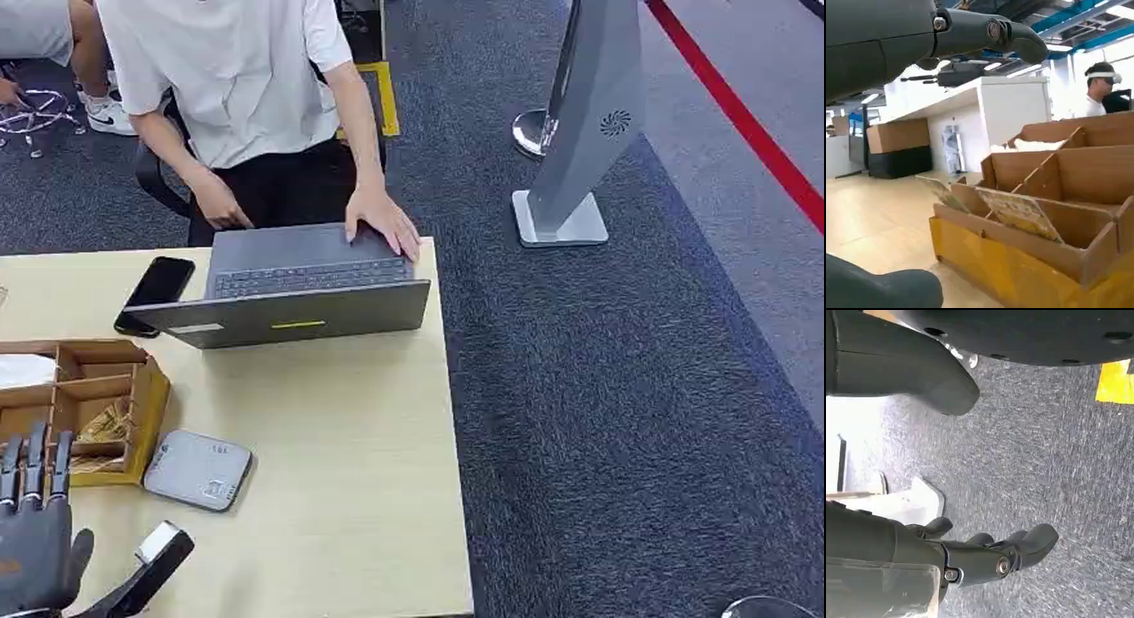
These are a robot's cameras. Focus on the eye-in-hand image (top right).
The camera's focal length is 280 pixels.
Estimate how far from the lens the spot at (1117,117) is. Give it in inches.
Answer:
10.4 inches
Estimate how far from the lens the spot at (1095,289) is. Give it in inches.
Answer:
5.9 inches
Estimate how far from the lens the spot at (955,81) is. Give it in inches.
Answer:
26.9 inches
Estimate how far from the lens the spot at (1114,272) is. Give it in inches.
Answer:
6.2 inches
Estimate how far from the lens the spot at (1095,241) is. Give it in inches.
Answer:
5.9 inches
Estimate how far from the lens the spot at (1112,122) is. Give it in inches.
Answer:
10.6 inches
